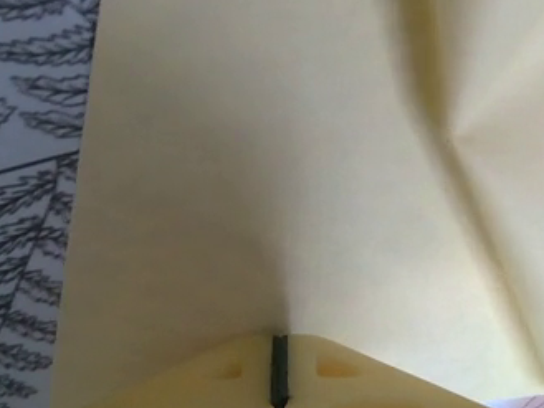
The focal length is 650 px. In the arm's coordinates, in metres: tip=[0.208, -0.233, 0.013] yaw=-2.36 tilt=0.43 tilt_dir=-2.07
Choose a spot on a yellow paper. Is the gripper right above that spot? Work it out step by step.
Yellow paper: at (420, 22)
Going straight down, the gripper lands at: (275, 359)
Error right in the picture ≈ 0.021 m
Error up in the picture ≈ 0.048 m
Picture right, in the arm's axes = (cos(yaw), sin(yaw)) = (cos(-2.36), sin(-2.36)) = (-0.710, -0.704)
Picture up, in the arm's axes = (-sin(yaw), cos(yaw)) = (0.704, -0.710)
Move = error right × picture right + error up × picture up = 0.021 × (-0.710, -0.704) + 0.048 × (0.704, -0.710) = (0.019, -0.049) m
New position = tip + move = (0.208, -0.233) + (0.019, -0.049) = (0.227, -0.282) m
Length of the move = √(0.019² + (-0.049)²) = 0.053 m
Lined up (within 0.02 m)? 0.053 ≥ 0.02, so no
